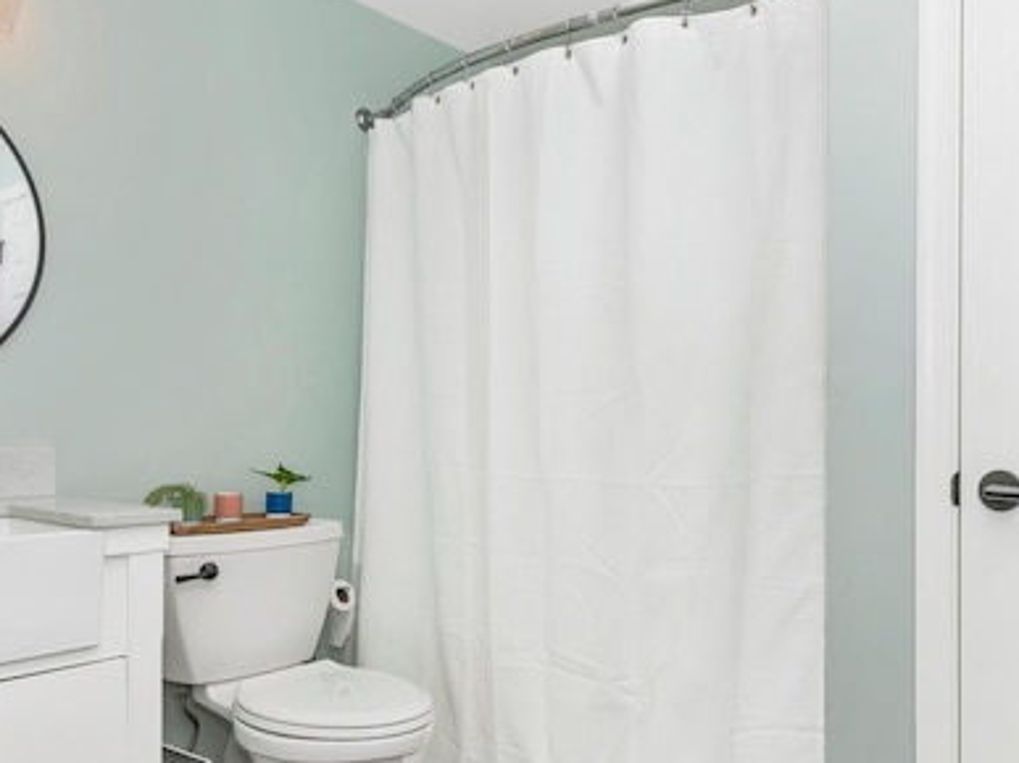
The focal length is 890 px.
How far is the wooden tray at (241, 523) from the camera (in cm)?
200.8
